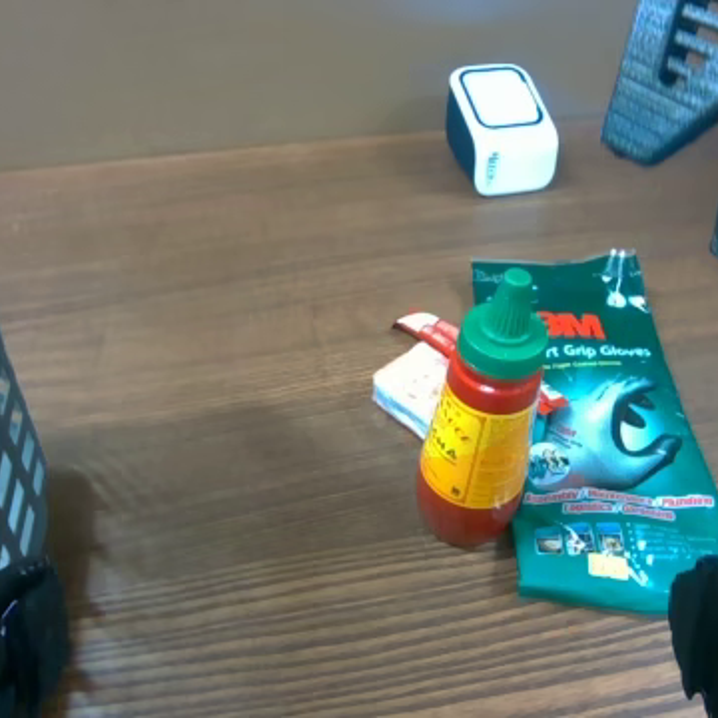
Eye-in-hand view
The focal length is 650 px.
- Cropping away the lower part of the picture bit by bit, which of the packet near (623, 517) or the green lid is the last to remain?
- the green lid
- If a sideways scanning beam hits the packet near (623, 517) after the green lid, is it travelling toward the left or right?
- right
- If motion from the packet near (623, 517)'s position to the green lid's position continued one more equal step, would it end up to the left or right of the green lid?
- left
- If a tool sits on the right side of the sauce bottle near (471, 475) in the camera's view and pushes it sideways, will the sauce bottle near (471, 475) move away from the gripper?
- no
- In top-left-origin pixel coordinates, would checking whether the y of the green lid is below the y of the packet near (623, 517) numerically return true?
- yes
